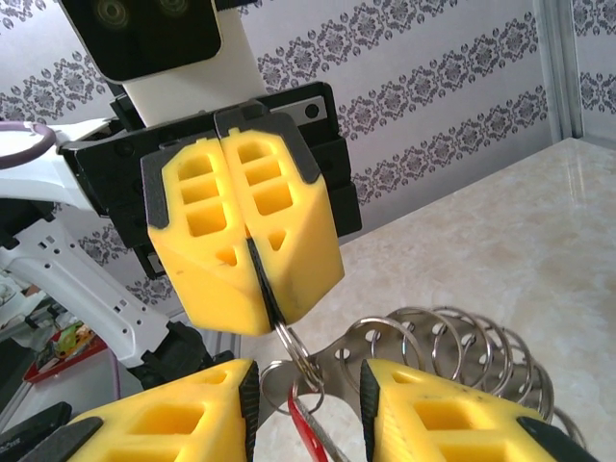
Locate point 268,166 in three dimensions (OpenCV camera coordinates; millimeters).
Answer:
(-12, -21, 114)

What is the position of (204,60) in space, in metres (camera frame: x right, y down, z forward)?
(-0.037, -0.062, 0.133)

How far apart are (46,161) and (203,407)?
275 mm

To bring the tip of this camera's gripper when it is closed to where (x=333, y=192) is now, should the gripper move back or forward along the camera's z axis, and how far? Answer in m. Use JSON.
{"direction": "forward", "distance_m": 0.073}

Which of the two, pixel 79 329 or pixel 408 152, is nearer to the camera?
pixel 408 152

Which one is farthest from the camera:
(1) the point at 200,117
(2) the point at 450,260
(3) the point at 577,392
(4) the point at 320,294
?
(2) the point at 450,260

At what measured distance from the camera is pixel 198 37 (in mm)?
128

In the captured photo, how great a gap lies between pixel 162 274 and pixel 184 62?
0.298 feet

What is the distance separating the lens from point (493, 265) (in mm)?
536

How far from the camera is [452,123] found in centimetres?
73.0

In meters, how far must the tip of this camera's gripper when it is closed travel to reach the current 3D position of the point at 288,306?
0.019

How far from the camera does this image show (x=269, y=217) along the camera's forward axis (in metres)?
0.099

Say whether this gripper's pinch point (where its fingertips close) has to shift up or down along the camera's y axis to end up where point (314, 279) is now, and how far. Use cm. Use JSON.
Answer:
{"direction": "up", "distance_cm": 2.3}

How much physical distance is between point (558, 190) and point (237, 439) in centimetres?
68.2

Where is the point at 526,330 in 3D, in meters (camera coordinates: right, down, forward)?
(0.251, 0.110, 0.432)

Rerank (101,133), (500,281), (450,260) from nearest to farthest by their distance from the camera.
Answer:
(101,133)
(500,281)
(450,260)

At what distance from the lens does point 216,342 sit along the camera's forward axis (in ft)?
2.222

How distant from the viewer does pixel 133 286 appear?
0.797m

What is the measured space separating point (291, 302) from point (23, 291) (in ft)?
4.824

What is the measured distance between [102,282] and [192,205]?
0.400 meters

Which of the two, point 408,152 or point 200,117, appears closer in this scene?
point 200,117

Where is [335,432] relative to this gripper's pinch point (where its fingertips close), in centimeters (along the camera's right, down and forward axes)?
(3.1, 19.2, 33.9)

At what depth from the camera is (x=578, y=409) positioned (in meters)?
0.345

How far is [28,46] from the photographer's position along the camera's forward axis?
0.585 m

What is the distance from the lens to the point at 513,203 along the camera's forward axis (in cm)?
62.9

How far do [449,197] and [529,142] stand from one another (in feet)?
0.714

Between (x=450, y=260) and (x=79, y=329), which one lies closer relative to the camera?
(x=450, y=260)
